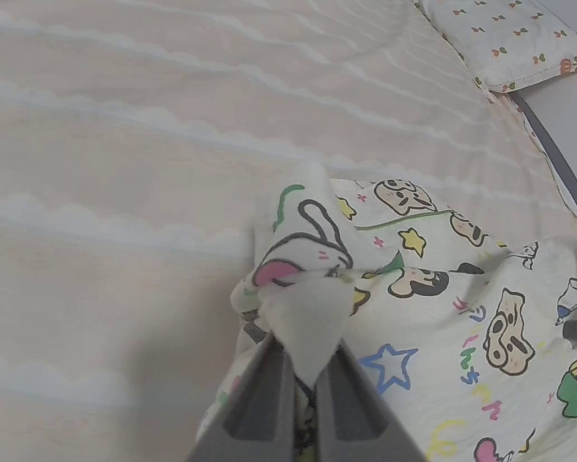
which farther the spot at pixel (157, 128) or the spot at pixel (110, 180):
spot at pixel (157, 128)
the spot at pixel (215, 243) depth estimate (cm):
16
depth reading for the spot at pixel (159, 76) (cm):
19
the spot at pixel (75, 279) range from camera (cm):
12
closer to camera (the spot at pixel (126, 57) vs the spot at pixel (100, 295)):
spot at pixel (100, 295)
